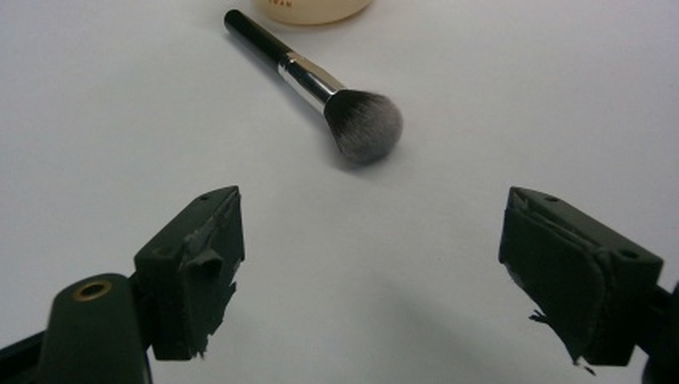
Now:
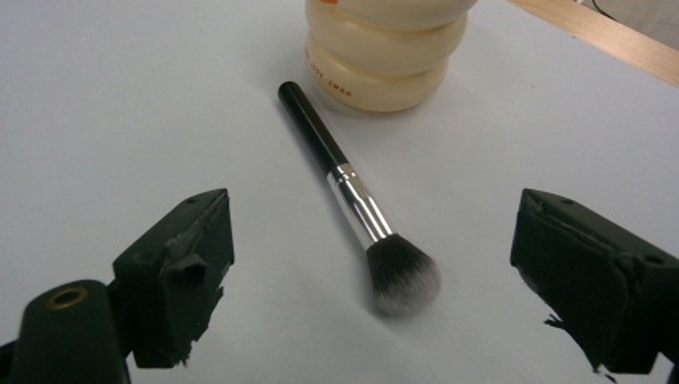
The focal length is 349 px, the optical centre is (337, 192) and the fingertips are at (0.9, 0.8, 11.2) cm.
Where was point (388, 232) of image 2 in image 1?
[336, 90]
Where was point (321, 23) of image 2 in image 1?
out of view
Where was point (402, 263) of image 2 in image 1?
[357, 100]
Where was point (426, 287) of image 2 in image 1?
[383, 114]
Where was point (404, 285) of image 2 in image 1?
[360, 115]
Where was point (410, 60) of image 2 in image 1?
out of view
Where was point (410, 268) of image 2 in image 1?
[365, 100]
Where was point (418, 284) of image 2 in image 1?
[375, 111]
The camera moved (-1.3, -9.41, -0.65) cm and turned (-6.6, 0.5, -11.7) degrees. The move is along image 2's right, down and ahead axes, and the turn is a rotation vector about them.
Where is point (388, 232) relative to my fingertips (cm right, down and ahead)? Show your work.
Match in image 1: (336, 90)
Lens distortion: small
Corrected for the turn = (336, 90) rotated by (6.6, -0.5, 11.7) degrees = (359, 47)
Shift in y = 47 - 232 = -185 px
Pixels from centre = 47 - 192 = -145 px
Depth = (focal length · move down - pixels from centre · move ahead) / shift = (349 · (-9.41) - (-145) · (-0.65)) / (-185) = (-3284.09 - 94.25) / (-185) = -3378.34 / (-185) = 18.3 cm
Right of the camera = (x - centre x) · depth / focal length = (388 - 337) · 18.3 / 349 = 2.7 cm
Down from the camera = (y - centre y) · depth / focal length = (232 - 192) · 18.3 / 349 = 2.1 cm
From the fingertips = (right, down, depth) - fingertips = (2.7, 2.1, 18.3) - (0.9, 0.8, 11.2) = (1.8, 1.3, 7.1) cm
Between the fingers? no
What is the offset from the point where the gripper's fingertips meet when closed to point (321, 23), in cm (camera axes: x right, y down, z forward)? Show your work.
Match in image 1: out of view, so can't triangulate
Estimated depth ≈ 19.9 cm
Right of the camera ≈ -1.0 cm
Down from the camera ≈ -9.8 cm
From the fingertips = (right, down, depth) - fingertips = (-1.0, -9.8, 19.9) - (0.9, 0.8, 11.2) = (-1.9, -10.6, 8.7) cm
Between the fingers? no
